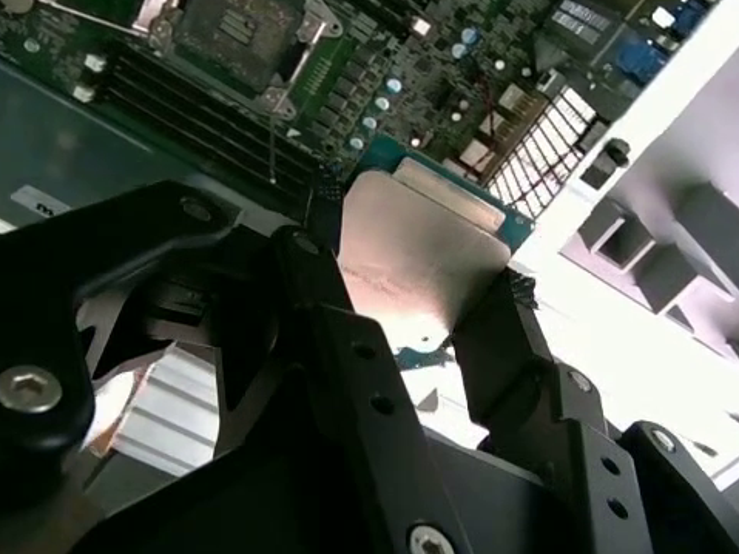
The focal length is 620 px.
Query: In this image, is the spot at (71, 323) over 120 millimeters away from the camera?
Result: No.
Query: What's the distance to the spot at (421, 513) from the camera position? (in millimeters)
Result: About 65 millimeters from the camera.
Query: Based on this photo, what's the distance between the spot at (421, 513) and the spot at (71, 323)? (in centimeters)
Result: Best guess: 4.7 centimeters.
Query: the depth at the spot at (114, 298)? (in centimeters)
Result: Estimated at 8.7 centimeters.
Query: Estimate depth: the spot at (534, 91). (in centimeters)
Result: Estimated at 34.7 centimeters.
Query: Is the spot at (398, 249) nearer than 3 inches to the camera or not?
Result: No.
